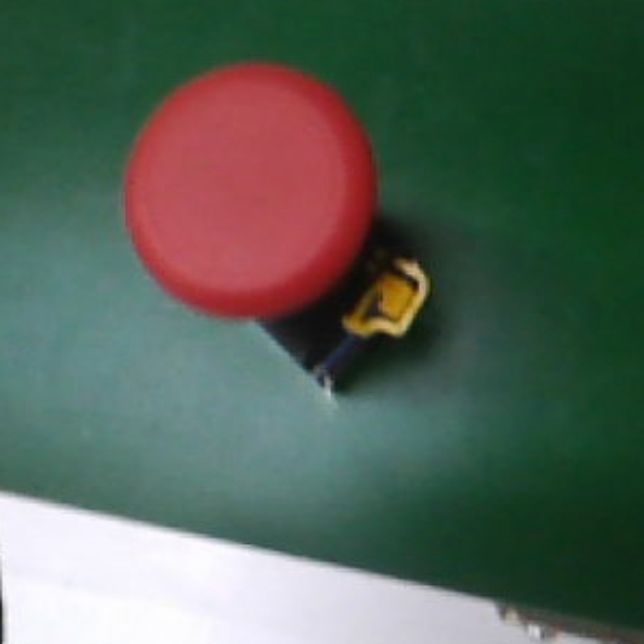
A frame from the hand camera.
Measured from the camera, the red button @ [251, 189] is 15.7 cm away.
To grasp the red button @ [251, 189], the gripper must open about 3.8 cm.
